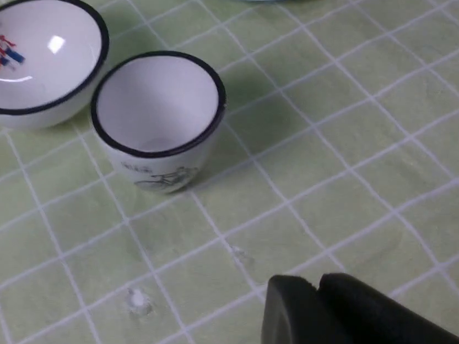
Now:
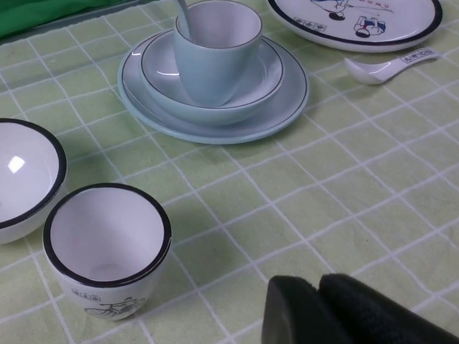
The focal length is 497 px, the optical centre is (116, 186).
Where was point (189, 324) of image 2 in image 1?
[245, 192]
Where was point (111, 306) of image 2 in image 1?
[163, 177]
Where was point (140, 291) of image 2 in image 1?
[192, 161]
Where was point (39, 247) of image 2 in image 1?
[87, 128]
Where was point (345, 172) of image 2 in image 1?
[421, 18]
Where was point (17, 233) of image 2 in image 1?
[63, 114]
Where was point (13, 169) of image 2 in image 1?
[53, 50]
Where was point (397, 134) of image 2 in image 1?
out of view
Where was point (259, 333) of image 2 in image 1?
[320, 196]
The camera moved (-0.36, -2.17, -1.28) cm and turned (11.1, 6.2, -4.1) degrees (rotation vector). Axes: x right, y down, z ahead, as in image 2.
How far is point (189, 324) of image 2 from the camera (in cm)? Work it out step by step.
Match in image 1: (245, 192)
Lens distortion: small
Corrected for the turn = (245, 192) rotated by (-11.1, -6.2, 4.1) degrees = (187, 296)
Parallax in y = 296 − 324 = -28 px
Pixels from centre = 296 − 186 = 110 px
Depth = (focal length × move down − pixels from centre × move ahead) ÷ parallax = (497 × (-2.17) − 110 × (-1.28)) ÷ (-28) = (-1078.49 − (-140.8)) ÷ (-28) = -937.69 ÷ (-28) = 33.5 cm
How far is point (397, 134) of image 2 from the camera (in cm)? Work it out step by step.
Match in image 1: out of view, so can't triangulate
Estimated depth ≈ 44.8 cm
